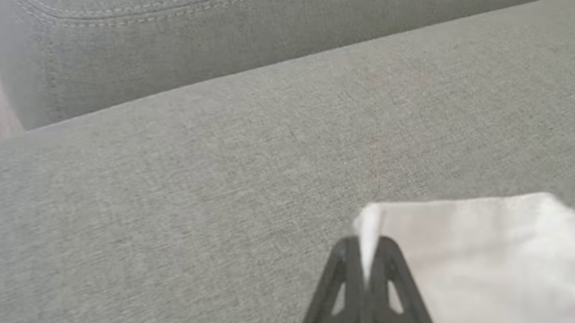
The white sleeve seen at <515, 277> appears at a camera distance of 16.8 cm.
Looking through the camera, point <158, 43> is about 36.1 cm away.
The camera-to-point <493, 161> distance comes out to 21.7 cm.
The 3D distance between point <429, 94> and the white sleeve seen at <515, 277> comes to 11.5 cm.
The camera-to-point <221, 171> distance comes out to 22.6 cm.
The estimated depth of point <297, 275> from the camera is 18.7 cm.
